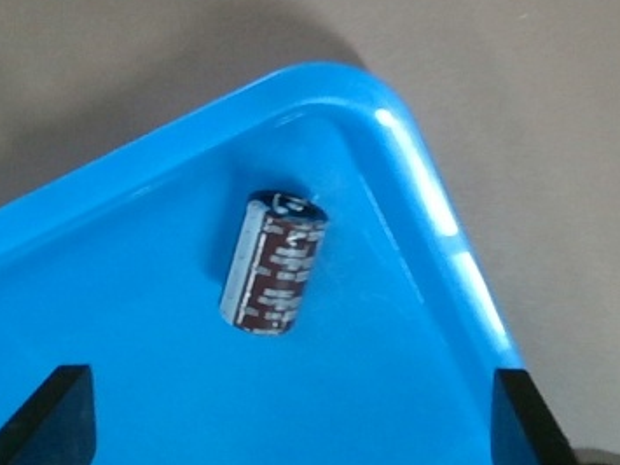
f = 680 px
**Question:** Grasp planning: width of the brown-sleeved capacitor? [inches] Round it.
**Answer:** approx. 1 inch

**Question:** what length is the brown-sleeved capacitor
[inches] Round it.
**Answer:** approx. 2 inches

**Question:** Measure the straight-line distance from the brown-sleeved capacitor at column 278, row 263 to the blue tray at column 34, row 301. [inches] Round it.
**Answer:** approx. 4 inches

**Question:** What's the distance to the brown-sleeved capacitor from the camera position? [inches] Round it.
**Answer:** approx. 9 inches

